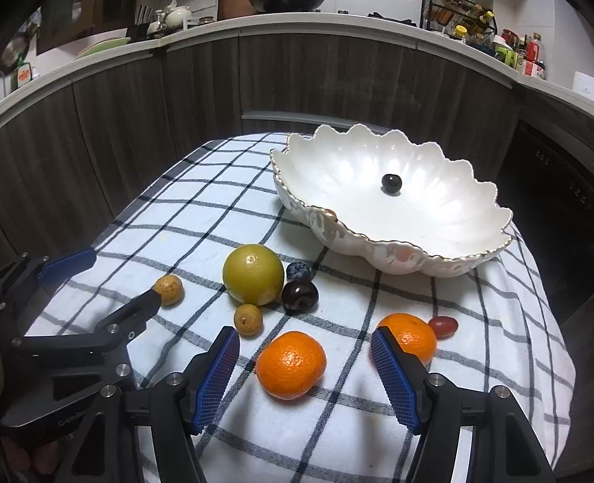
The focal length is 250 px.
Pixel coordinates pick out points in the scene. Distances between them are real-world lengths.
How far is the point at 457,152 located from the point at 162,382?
0.957 m

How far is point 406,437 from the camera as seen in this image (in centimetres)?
11.3

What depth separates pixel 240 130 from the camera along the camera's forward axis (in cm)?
89.0

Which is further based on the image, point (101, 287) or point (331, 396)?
point (101, 287)

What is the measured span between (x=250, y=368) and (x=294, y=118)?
837mm

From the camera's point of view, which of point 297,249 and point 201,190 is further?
point 201,190

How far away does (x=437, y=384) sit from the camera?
0.065 meters

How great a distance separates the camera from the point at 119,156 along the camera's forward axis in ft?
2.352

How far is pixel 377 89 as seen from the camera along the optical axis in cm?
66.1

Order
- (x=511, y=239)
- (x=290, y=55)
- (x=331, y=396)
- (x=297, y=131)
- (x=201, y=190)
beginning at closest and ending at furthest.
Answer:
1. (x=331, y=396)
2. (x=511, y=239)
3. (x=201, y=190)
4. (x=290, y=55)
5. (x=297, y=131)

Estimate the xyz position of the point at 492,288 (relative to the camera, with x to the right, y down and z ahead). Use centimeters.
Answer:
(21.0, 4.6, 20.2)

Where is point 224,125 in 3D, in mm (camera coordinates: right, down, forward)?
(-290, -469, 889)

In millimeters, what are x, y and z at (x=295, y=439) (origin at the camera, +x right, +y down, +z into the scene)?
(-2, 121, 117)

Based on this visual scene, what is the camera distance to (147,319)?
126 millimetres

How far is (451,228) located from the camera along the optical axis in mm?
263

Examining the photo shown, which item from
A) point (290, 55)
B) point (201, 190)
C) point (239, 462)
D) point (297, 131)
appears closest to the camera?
point (239, 462)

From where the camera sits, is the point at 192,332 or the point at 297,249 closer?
the point at 192,332

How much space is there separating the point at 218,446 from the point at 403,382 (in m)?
0.123

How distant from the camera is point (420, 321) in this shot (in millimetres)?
149

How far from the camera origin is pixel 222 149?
0.415 metres

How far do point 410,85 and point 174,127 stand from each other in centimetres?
95.6

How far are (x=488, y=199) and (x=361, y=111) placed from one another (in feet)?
2.047

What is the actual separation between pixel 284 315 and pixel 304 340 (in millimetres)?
54
